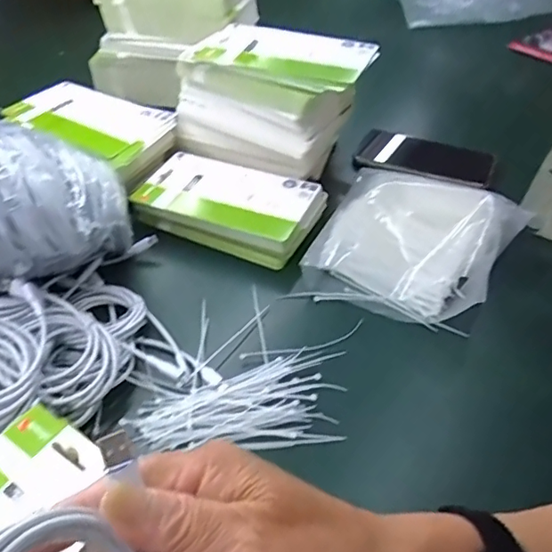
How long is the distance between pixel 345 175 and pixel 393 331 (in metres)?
0.241

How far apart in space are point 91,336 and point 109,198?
0.131 m

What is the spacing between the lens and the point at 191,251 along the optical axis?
1.936 ft

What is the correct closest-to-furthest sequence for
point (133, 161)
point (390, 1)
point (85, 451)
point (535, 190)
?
point (85, 451), point (133, 161), point (535, 190), point (390, 1)

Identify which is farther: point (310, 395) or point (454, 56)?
point (454, 56)

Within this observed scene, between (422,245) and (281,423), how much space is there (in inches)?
8.61

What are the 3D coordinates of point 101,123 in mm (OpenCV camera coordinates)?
(-203, -177, 635)

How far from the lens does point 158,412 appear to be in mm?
423

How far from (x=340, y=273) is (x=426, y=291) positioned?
0.271 feet

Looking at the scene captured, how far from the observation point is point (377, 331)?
1.605ft

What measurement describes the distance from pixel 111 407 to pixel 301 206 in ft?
0.871

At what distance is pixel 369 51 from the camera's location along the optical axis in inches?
22.97

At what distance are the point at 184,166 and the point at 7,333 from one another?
10.78 inches

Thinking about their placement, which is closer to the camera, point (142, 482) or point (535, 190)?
point (142, 482)

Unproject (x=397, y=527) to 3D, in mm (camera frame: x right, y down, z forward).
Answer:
(57, 117, 256)

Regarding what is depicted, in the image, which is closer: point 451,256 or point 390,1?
point 451,256

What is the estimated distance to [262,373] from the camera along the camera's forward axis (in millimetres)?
451

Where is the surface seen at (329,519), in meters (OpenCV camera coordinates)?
(0.023, 0.104, 0.235)

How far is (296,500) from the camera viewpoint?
232mm

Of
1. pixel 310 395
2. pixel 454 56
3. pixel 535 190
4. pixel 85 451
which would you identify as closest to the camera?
pixel 85 451

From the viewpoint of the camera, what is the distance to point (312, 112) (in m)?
0.556

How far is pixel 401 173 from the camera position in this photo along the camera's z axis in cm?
60.9

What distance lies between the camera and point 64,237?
42.5 cm
